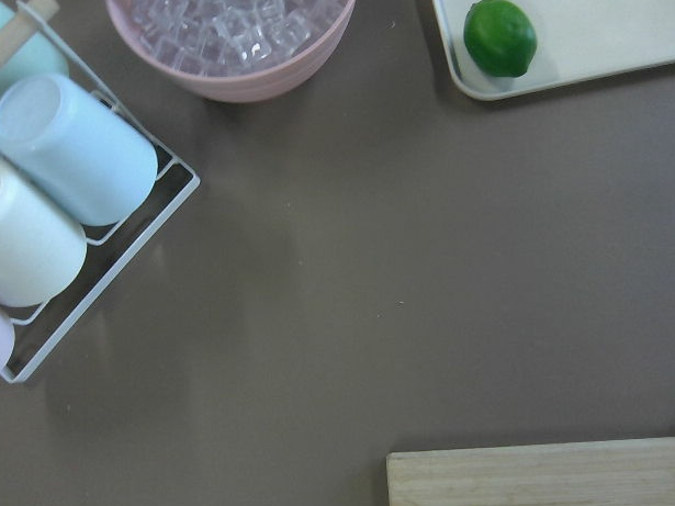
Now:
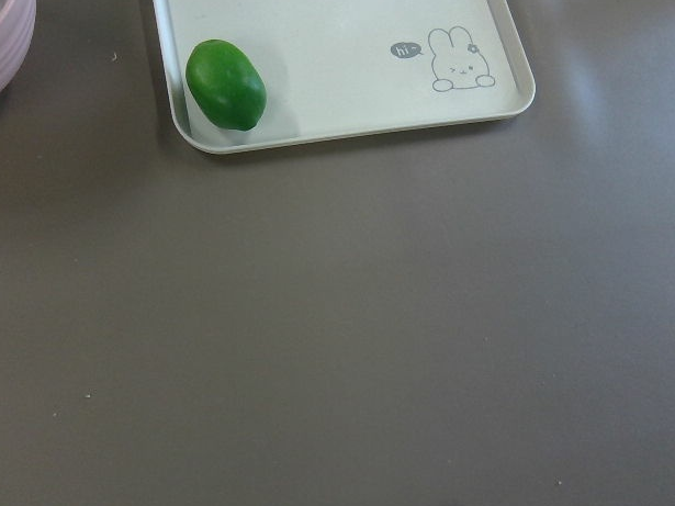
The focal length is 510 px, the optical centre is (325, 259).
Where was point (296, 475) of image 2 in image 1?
[577, 371]
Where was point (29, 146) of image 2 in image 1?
[335, 106]
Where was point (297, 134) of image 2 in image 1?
[558, 77]
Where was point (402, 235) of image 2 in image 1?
[663, 165]
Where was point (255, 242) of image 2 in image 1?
[525, 175]
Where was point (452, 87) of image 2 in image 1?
out of view
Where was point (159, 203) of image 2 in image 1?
[442, 146]
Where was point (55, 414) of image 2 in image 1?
[378, 314]
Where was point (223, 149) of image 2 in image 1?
[495, 96]
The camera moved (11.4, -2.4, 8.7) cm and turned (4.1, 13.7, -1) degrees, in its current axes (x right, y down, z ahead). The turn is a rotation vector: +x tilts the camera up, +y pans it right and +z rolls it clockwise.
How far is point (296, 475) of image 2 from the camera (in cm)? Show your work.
In image 1: (577, 371)
Lens distortion: small
Without the rotation = (577, 371) rotated by (-4.1, -13.7, 1) degrees = (440, 402)
Parallax in x = 440 - 296 = 144 px
Pixels from centre = 440 - 325 = 115 px
Depth = (focal length · move right - pixels from centre · move ahead) / parallax = (510 · 11.4 - 115 · 8.7) / 144 = (5814 - 1000.5) / 144 = 4813.5 / 144 = 33.4 cm
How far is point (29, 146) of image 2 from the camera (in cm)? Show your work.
In image 1: (335, 106)
Lens distortion: small
Without the rotation = (335, 106) rotated by (-4.1, -13.7, 1) degrees = (215, 141)
Parallax in x = 215 - 29 = 186 px
Pixels from centre = 215 - 325 = -110 px
Depth = (focal length · move right - pixels from centre · move ahead) / parallax = (510 · 11.4 - (-110) · 8.7) / 186 = (5814 - (-957)) / 186 = 6771 / 186 = 36.4 cm
